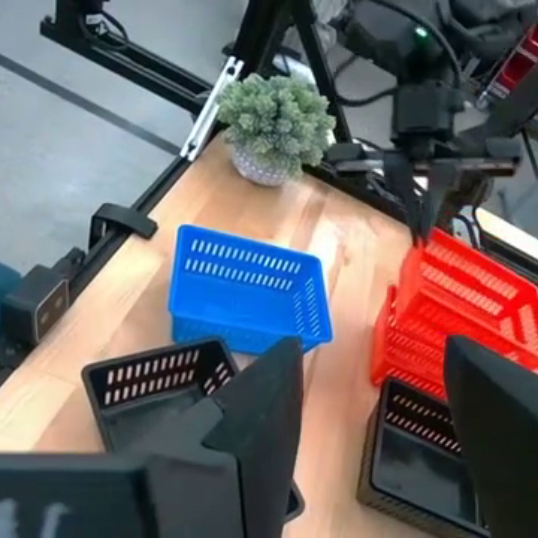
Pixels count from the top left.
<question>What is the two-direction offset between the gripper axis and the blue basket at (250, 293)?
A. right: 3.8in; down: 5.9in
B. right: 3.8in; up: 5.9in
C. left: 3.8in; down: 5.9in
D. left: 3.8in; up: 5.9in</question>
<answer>C.</answer>
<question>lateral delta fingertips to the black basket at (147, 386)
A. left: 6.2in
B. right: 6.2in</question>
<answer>A.</answer>
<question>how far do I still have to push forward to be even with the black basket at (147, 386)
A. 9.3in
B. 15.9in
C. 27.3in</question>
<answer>A.</answer>
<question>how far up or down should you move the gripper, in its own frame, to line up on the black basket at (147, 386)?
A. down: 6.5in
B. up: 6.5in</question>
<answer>A.</answer>
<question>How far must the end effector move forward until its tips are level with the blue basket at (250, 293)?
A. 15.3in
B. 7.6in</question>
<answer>A.</answer>
